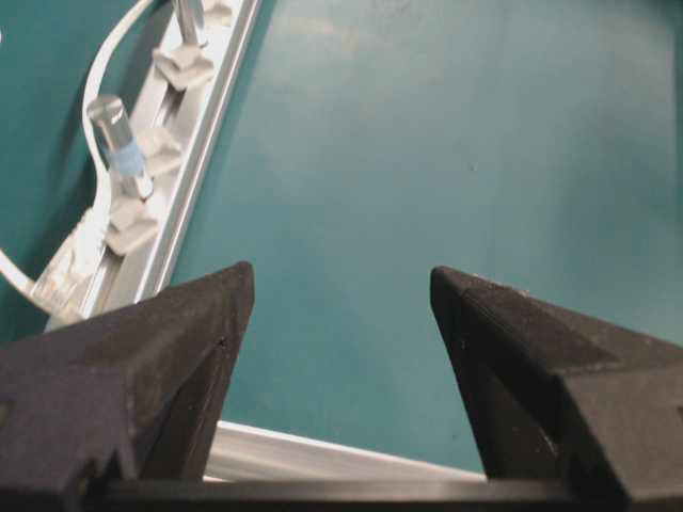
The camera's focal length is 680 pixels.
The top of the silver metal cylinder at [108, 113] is 8 cm above the work surface.
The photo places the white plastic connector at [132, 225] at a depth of 25 cm.
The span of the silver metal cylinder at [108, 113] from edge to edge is 1 cm.
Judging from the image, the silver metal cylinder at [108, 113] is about 2 cm long.
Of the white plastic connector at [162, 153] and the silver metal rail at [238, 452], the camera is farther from the white plastic connector.
